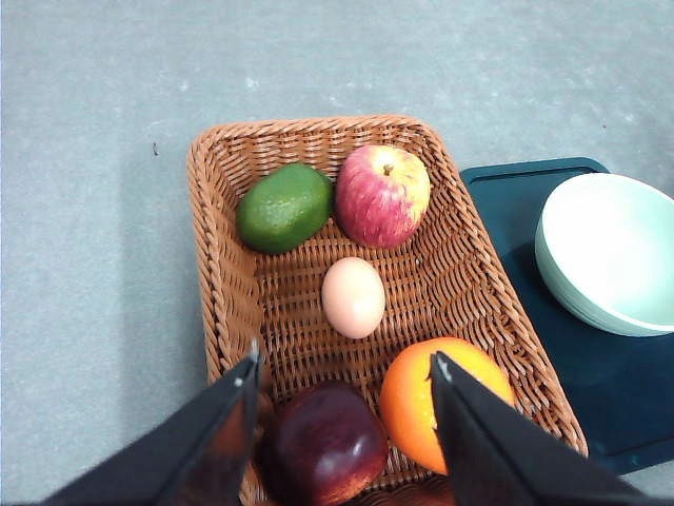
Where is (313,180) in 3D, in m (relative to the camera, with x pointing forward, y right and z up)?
(0.348, -0.027, 0.052)

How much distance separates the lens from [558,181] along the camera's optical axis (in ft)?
1.541

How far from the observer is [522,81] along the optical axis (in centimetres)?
55.4

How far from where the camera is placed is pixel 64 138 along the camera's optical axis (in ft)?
1.367

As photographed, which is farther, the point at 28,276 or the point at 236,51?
the point at 236,51

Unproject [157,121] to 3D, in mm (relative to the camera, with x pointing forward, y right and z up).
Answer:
(443, -178, 120)

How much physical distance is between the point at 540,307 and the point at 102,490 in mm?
372

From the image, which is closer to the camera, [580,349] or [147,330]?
[147,330]

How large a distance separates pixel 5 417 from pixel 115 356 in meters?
0.069

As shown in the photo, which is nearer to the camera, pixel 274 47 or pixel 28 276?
pixel 28 276

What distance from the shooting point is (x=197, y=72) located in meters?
0.486

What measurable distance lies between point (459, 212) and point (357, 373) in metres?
0.139

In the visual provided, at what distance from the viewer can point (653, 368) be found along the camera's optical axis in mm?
372

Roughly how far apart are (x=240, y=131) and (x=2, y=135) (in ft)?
0.720

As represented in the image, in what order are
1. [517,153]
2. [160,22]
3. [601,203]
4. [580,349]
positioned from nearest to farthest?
[580,349], [601,203], [517,153], [160,22]

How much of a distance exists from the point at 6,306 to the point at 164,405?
134 mm

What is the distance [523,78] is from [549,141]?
102mm

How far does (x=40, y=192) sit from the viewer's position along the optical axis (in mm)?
384

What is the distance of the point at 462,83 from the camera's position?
0.536m

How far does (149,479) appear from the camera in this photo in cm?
7.4

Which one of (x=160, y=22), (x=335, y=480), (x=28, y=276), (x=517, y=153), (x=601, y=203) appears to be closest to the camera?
(x=335, y=480)

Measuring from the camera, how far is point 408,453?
0.273 m

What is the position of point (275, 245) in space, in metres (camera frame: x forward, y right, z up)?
(0.343, -0.054, 0.005)
